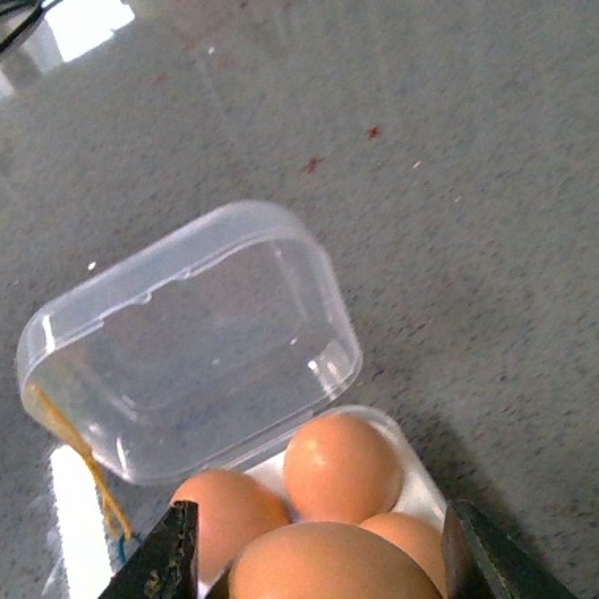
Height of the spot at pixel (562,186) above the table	0 mm
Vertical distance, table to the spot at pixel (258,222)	133 mm
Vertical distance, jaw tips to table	143 mm
